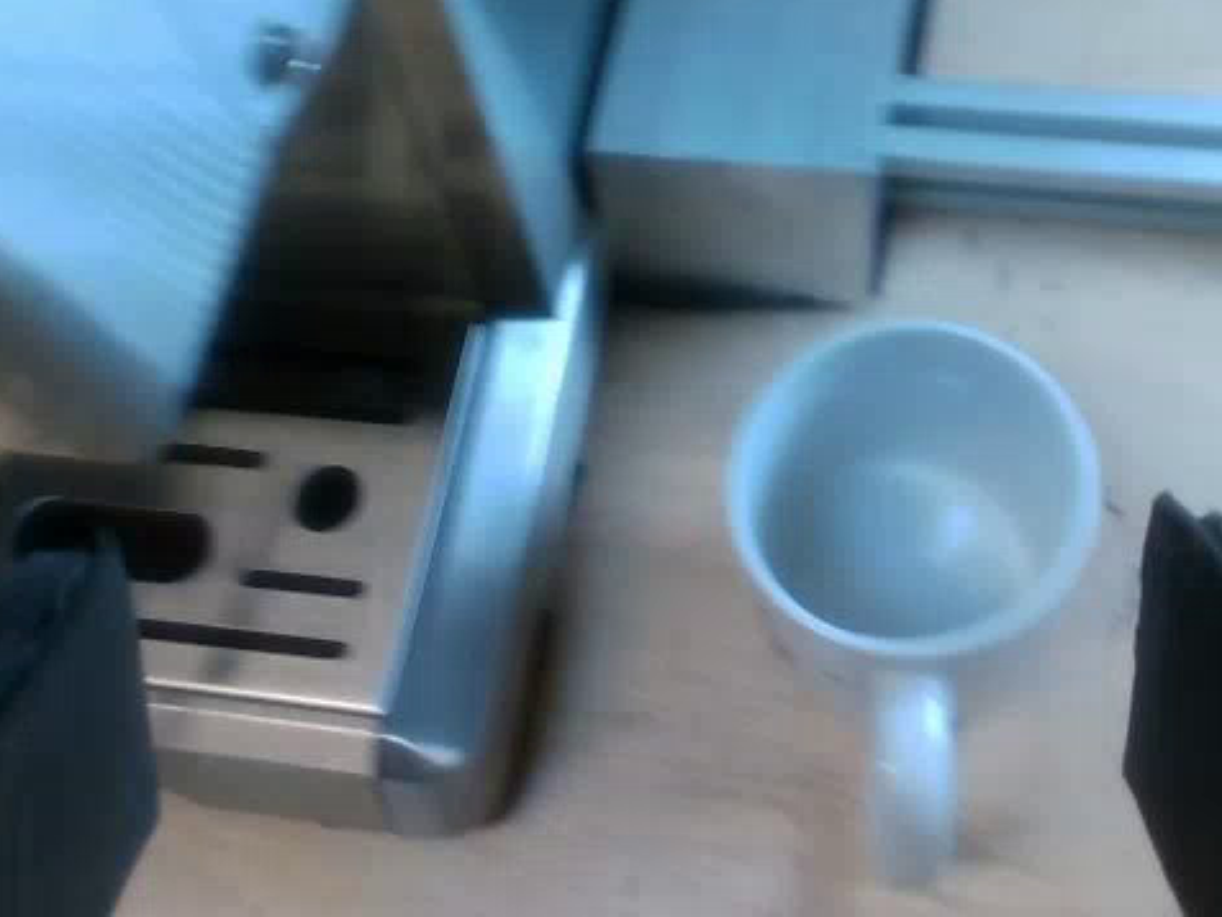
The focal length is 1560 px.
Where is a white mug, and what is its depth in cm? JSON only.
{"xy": [912, 473], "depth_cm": 43.0}
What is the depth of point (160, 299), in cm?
23.0
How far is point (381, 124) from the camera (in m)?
0.360
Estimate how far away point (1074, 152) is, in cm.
46.0
